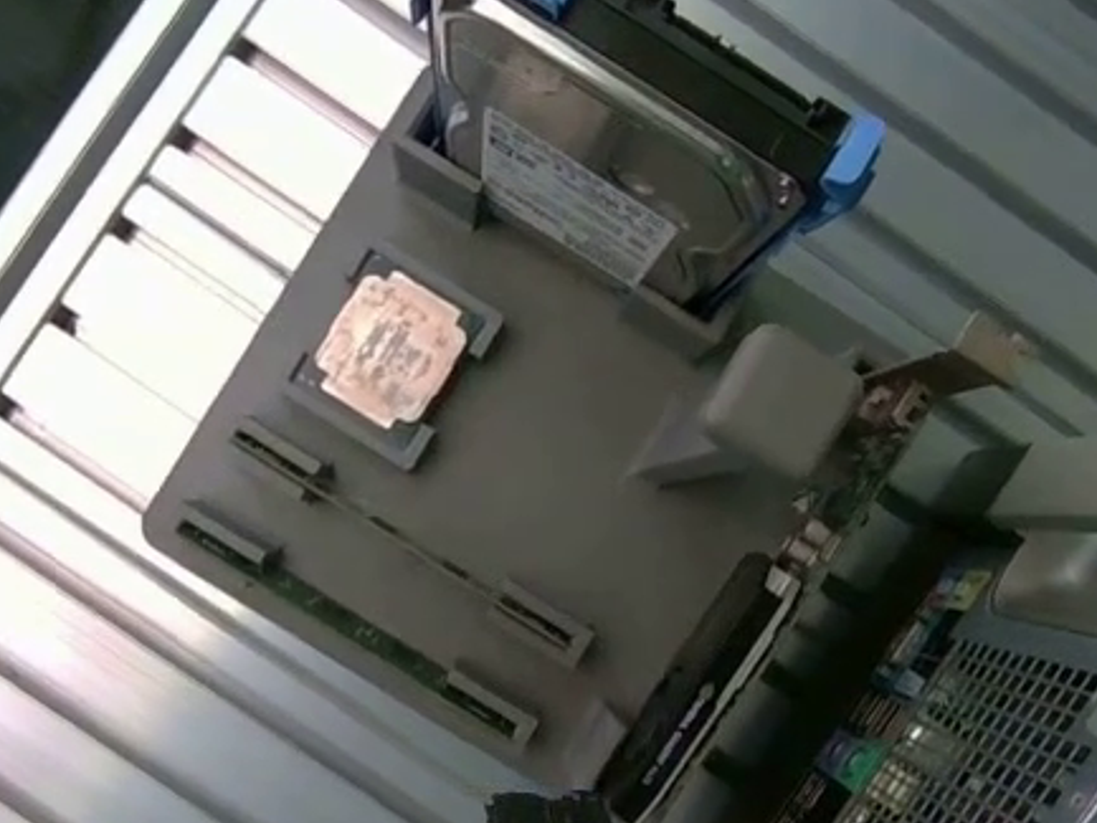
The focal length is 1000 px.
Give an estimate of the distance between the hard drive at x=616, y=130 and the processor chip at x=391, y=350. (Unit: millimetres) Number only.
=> 135
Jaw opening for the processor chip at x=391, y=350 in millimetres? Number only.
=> 44
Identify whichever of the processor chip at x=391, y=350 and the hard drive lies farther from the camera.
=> processor chip
